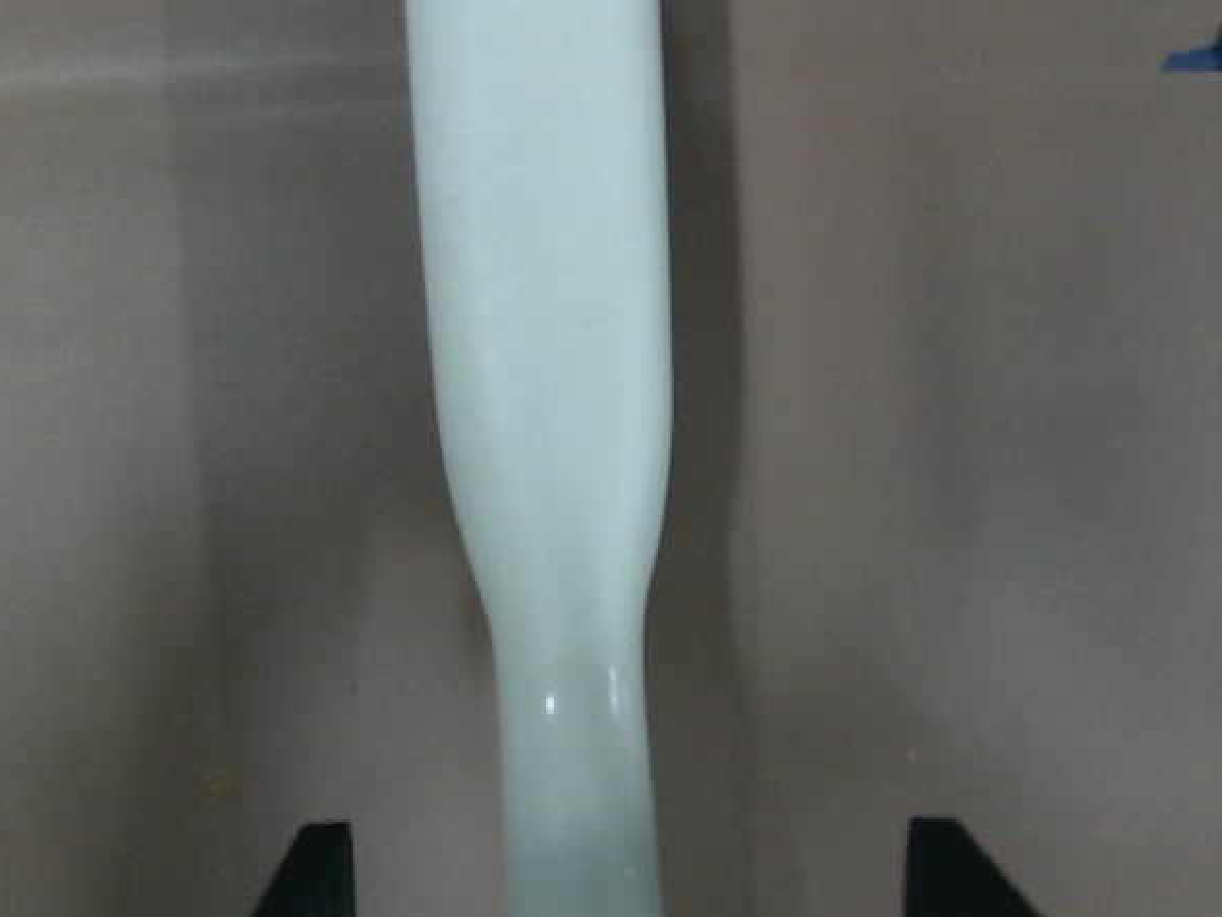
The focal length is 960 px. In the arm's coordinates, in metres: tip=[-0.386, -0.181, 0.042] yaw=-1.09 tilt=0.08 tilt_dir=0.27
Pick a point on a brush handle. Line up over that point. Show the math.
Brush handle: pixel (538, 98)
Spot straight below the gripper: (638, 846)
Gap right in the picture ~ -0.013 m
Gap up in the picture ~ 0.120 m
Picture right, in the arm's axes = (cos(yaw), sin(yaw)) = (cos(-1.09), sin(-1.09)) = (0.462, -0.887)
Picture up, in the arm's axes = (-sin(yaw), cos(yaw)) = (0.887, 0.462)
Move = gap right * picture right + gap up * picture up = -0.013 * (0.462, -0.887) + 0.120 * (0.887, 0.462) = (0.100, 0.067) m
New position = tip + move = (-0.386, -0.181) + (0.100, 0.067) = (-0.286, -0.114) m
Distance to move = sqrt(0.100**2 + 0.067**2) = 0.120 m
Already lined up (within 0.02 m)? 0.120 >= 0.02, so no
